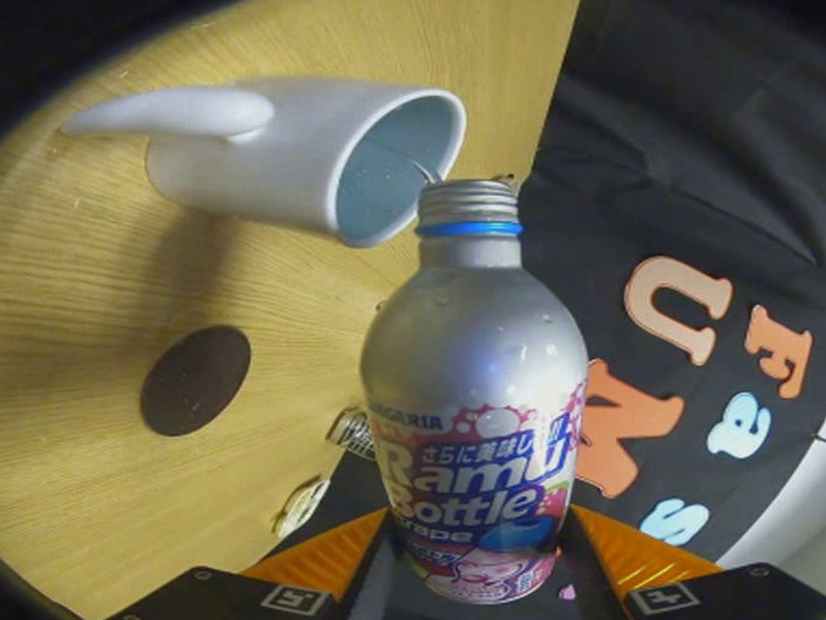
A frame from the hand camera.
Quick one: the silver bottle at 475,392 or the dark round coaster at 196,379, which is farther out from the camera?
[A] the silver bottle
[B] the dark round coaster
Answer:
[B]
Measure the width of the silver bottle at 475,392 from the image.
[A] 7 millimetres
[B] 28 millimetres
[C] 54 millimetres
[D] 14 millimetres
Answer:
[C]
